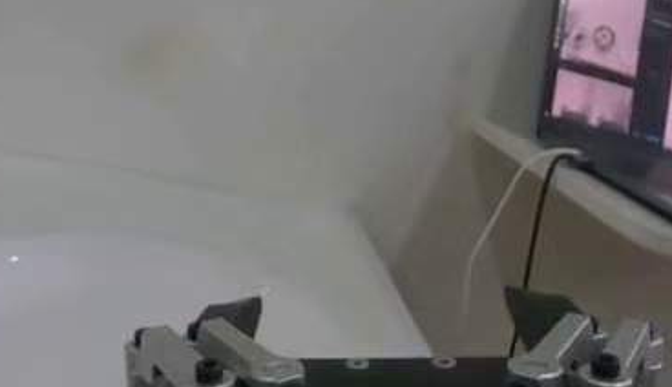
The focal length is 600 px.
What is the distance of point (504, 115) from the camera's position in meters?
0.787

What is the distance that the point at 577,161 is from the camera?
0.582m

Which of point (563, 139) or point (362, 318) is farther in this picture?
point (563, 139)

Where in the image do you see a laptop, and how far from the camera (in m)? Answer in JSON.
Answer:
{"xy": [667, 64], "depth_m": 0.728}

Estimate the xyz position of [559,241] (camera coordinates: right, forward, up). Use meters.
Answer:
(0.272, 0.722, -0.058)

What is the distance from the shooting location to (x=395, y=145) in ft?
2.520

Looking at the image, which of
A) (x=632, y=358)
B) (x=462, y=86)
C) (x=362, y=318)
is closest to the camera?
(x=632, y=358)

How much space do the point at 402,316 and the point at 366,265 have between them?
95 mm

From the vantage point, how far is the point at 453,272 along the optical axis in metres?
0.849

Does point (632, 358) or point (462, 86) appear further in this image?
point (462, 86)

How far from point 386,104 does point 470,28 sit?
5.60 inches

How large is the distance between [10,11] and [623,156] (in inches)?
26.77

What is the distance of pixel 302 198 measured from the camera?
76.2 centimetres

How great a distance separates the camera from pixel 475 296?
84.1 centimetres

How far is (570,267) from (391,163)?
10.11 inches

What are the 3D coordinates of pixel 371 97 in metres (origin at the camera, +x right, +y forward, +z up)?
(0.045, 0.740, 0.119)

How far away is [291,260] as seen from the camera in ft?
1.962

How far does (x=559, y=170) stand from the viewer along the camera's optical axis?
22.47 inches
